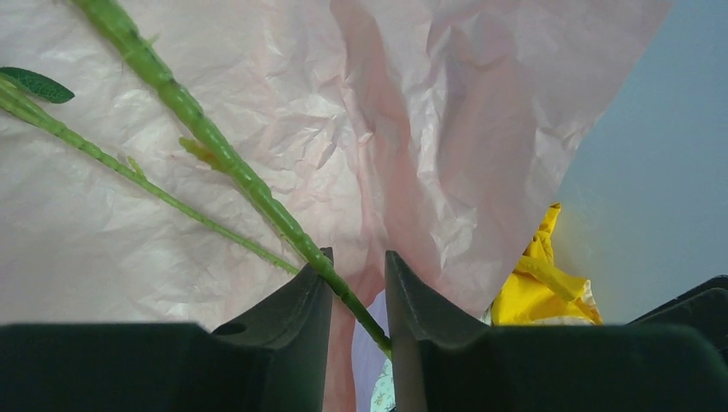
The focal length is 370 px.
the point at 79,112 distance from viewpoint:
189 millimetres
the point at 305,345 camera range:
75 millimetres
lens-to-point at 659,67 distance:
631 millimetres
depth at the point at 585,128:
276 millimetres
measured distance the point at 79,112 to the point at 603,154:
774 millimetres
distance from camera to the point at 603,154:
683 millimetres
the point at 424,306/the point at 90,257 closer to camera:
the point at 424,306
